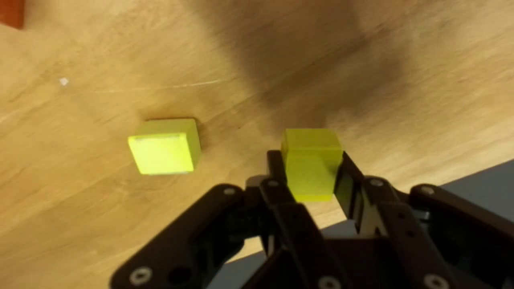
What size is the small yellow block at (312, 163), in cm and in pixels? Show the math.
Actual size ≈ 4.1 cm
Edges: (312, 128), (312, 202)
Size in the image = 202 - 128 = 74 px
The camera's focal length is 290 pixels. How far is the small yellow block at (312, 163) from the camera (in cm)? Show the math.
Depth = focal length * actual size / size in the image = 290 * 4.1 / 74 = 16.1 cm
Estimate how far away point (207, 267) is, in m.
0.099
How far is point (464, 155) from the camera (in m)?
0.217
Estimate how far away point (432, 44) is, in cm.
16.5
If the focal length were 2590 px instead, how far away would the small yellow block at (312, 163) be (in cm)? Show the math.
Depth = focal length * actual size / size in the image = 2590 * 4.1 / 74 = 143.5 cm
